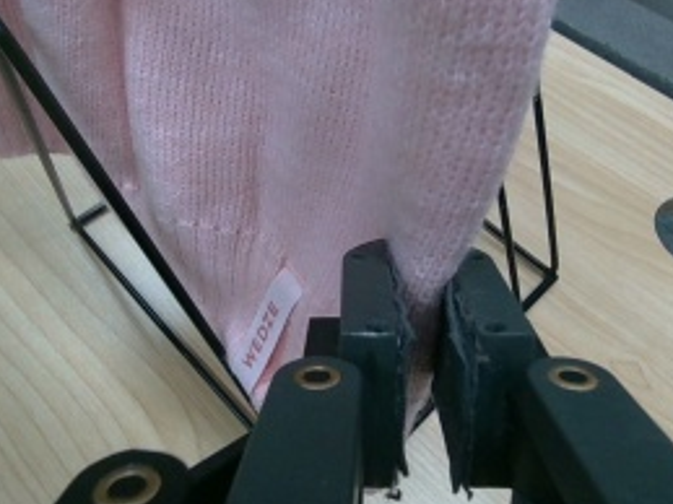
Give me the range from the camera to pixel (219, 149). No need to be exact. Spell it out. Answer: Sixteen centimetres
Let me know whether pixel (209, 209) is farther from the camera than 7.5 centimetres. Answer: Yes
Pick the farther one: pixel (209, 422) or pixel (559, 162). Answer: Pixel (559, 162)
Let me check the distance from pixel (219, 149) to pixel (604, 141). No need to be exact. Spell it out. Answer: Twenty-six centimetres
